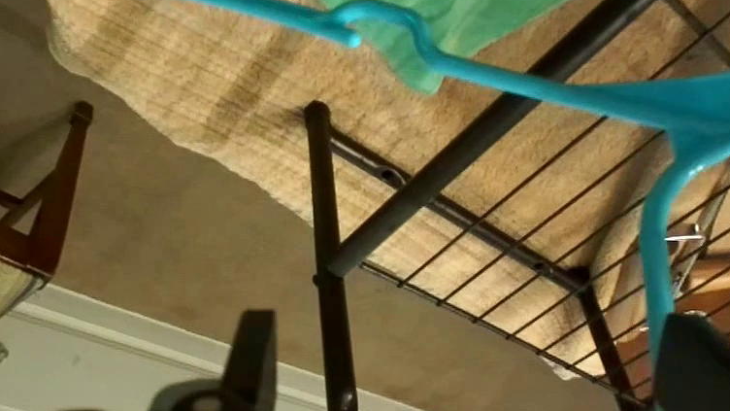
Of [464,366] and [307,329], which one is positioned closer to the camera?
[307,329]

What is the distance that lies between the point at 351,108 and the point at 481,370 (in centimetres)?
177.3

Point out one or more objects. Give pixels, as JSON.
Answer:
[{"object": "triangular blue plastic hanger", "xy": [713, 118]}]

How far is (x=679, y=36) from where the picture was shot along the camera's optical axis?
1.543 ft

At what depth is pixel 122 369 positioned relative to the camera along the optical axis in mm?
1654

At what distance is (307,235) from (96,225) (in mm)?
470

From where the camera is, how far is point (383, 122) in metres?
0.488

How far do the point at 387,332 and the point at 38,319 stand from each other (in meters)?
0.889

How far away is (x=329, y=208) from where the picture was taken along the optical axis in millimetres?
406

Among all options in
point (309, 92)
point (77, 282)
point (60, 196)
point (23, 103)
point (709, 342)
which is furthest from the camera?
point (77, 282)

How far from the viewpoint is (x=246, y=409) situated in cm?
11.2

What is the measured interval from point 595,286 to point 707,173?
0.396 feet

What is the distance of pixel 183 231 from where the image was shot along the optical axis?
159.5 cm

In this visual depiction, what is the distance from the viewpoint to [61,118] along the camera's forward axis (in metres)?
1.358

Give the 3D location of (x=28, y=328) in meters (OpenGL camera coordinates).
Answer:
(-0.766, -0.280, -1.572)

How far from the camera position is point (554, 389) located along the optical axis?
7.333 ft

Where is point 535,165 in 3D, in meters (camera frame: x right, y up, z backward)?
(0.123, 0.028, -0.527)

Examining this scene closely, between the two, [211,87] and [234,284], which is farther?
[234,284]
